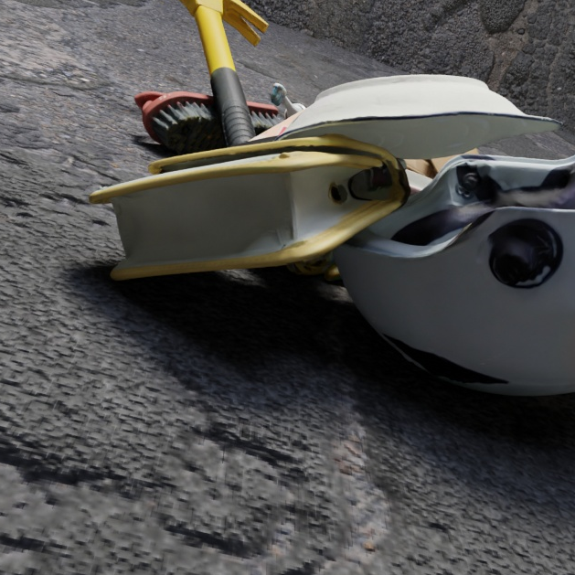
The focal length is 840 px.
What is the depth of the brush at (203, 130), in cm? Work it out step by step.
Opposite edges: (142, 120), (280, 120)
Physical span parallel to the image plane ~ 13.8 cm
Span in the image = 280 - 142 = 138 px
Distance from the camera = focal length * physical span / span in the image = 840 * 13.8 / 138 = 84.0 cm
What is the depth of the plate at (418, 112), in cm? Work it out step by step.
Opposite edges: (280, 137), (558, 121)
Physical span parallel to the image plane ~ 17.8 cm
Span in the image = sqrt((558 - 280)**2 + (137 - 121)**2) = 278 px
Distance from the camera = focal length * physical span / span in the image = 840 * 17.8 / 278 = 53.8 cm
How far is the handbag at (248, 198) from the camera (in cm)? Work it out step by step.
Opposite edges: (118, 226), (407, 184)
Physical span parallel to the image plane ~ 18.2 cm
Span in the image = sqrt((407 - 118)**2 + (226 - 184)**2) = 292 px
Distance from the camera = focal length * physical span / span in the image = 840 * 18.2 / 292 = 52.4 cm
